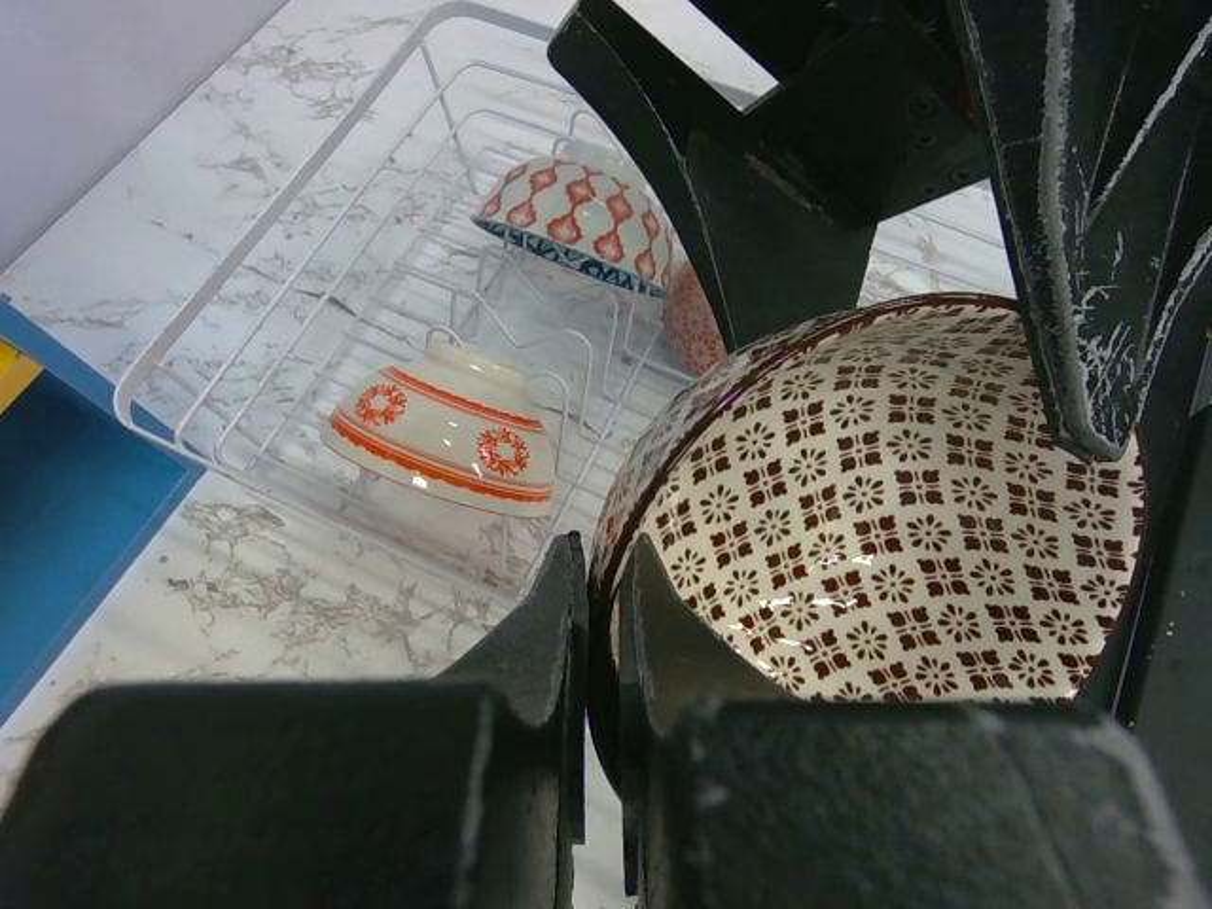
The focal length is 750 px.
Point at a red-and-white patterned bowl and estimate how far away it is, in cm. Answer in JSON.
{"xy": [856, 497], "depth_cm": 17.2}
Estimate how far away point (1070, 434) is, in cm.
12.0
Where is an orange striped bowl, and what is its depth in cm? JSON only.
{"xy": [444, 425], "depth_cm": 31.2}
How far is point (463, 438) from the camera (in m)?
0.313
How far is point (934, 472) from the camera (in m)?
0.167
